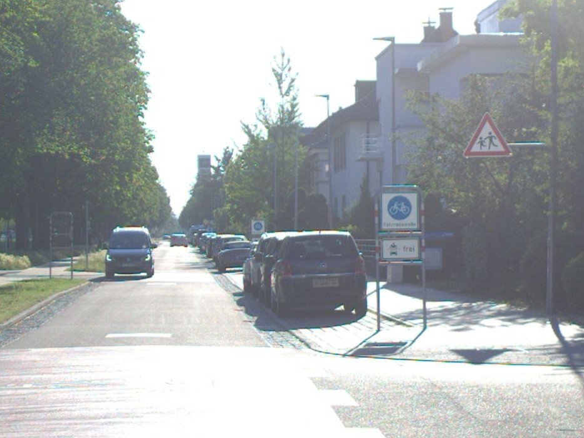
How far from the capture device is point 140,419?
17.4 metres

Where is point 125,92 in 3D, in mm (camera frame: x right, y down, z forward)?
(-5456, -4129, 70430)

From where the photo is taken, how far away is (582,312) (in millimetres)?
37105

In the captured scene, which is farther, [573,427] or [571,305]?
[571,305]

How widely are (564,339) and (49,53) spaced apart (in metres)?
41.0

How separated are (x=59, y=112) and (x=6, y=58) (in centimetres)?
953

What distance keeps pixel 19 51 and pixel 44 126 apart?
11005 mm

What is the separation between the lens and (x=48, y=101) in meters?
69.3

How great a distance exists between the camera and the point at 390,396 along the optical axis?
64.6ft

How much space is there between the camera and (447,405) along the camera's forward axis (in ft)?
62.8

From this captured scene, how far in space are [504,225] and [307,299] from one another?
32.4 feet

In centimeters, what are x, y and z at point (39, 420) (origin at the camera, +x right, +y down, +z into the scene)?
(-206, 163, 1748)

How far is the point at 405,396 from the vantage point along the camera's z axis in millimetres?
19877

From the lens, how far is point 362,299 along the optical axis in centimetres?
4067

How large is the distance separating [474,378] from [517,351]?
5.26 meters

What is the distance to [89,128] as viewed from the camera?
70176 mm

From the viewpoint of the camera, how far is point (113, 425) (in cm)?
1683

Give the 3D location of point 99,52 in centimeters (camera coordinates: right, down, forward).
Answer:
(-633, -545, 7060)

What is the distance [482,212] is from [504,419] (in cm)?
3167
